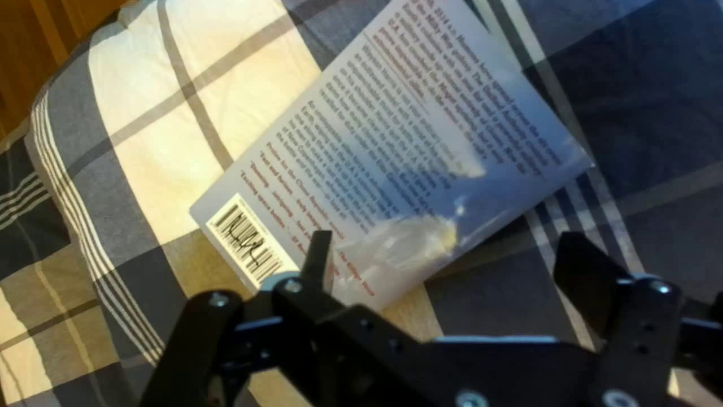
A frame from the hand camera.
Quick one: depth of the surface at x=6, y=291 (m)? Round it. ~0.56 m
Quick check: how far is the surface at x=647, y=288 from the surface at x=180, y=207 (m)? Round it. ~0.25 m
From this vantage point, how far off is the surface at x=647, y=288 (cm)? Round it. ~11 cm
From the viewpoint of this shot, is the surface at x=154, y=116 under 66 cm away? yes
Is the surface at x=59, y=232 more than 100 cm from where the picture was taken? no
